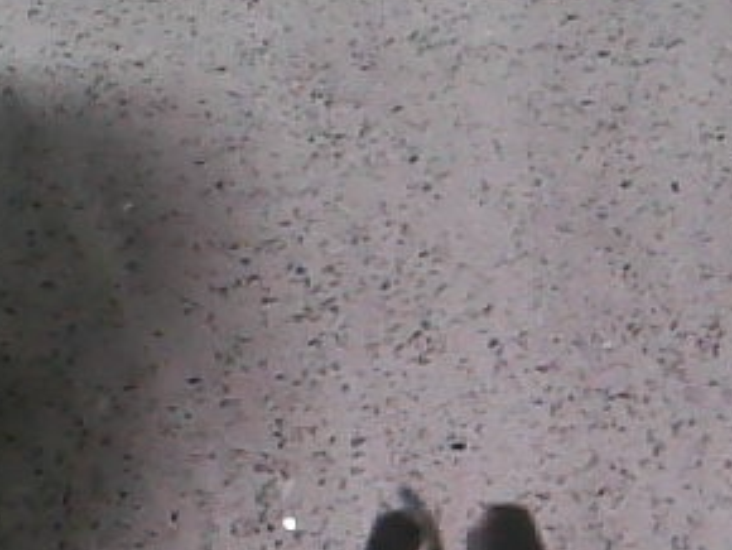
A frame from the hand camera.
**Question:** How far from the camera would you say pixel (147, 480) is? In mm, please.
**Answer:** 255 mm.

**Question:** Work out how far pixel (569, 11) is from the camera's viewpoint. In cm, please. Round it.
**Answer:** 33 cm.

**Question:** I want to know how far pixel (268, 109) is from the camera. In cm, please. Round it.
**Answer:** 32 cm.

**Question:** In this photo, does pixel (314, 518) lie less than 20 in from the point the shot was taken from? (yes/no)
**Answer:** Yes.

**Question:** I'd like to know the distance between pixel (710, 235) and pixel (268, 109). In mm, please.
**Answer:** 119 mm.

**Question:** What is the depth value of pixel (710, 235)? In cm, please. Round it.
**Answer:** 28 cm.

